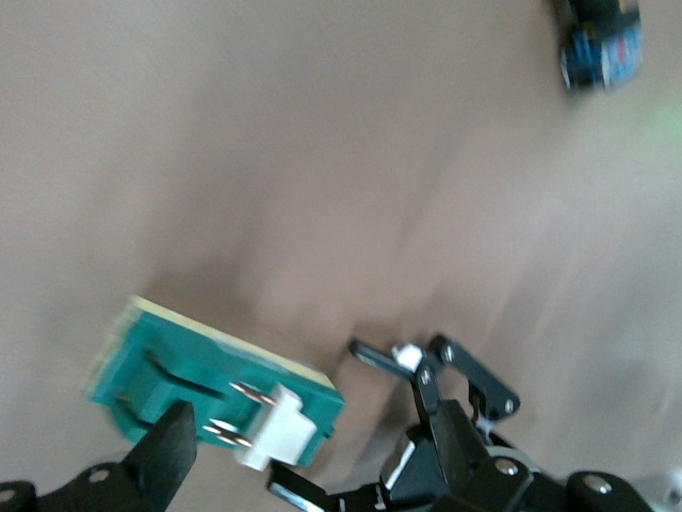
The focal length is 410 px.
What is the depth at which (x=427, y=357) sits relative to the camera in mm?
237

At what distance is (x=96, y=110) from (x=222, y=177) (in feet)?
0.188

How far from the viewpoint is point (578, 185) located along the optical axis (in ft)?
1.000

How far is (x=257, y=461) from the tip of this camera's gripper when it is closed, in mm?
60

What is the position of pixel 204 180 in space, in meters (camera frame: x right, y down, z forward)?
(-0.066, -0.036, 0.195)

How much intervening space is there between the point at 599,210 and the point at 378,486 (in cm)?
26.3

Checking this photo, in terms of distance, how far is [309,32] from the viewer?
0.198m

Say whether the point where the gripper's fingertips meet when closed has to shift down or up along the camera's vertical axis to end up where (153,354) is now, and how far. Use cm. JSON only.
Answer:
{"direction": "up", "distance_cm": 1.9}

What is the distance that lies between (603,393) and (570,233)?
0.596 feet

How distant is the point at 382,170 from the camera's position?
23.4 centimetres

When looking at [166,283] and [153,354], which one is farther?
[166,283]

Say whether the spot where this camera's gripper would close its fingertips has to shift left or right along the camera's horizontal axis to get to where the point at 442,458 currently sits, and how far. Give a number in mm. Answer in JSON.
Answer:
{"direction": "right", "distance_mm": 45}

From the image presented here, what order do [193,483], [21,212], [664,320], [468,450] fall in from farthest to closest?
[664,320]
[193,483]
[21,212]
[468,450]

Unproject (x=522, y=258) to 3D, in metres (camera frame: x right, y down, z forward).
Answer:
(0.131, 0.001, 0.300)

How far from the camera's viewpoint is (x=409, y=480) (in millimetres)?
235

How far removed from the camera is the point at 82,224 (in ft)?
0.585

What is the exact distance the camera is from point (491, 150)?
0.263 m

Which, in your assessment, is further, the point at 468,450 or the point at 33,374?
the point at 33,374

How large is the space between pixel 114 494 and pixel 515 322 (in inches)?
11.26

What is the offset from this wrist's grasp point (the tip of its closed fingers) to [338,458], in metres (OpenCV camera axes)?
(0.007, 0.074, 0.110)

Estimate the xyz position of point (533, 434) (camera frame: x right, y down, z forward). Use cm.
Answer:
(16.7, 15.5, 35.9)

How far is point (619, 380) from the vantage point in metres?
0.395

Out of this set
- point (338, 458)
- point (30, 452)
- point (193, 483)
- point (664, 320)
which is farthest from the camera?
point (664, 320)

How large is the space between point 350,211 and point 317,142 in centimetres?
4.2

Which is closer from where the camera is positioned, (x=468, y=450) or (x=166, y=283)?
(x=468, y=450)

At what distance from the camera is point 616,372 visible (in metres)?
0.390

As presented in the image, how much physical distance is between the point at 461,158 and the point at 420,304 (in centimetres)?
9.6
